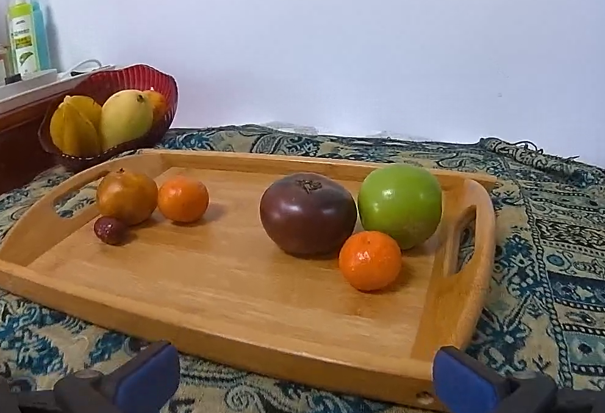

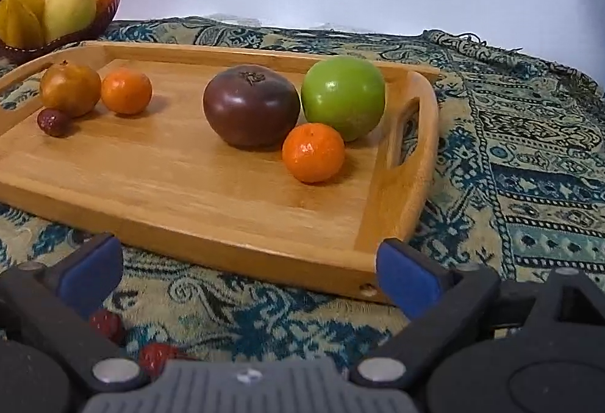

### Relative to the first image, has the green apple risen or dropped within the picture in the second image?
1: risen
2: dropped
1

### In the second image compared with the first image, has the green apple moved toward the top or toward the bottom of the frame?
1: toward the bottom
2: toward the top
2

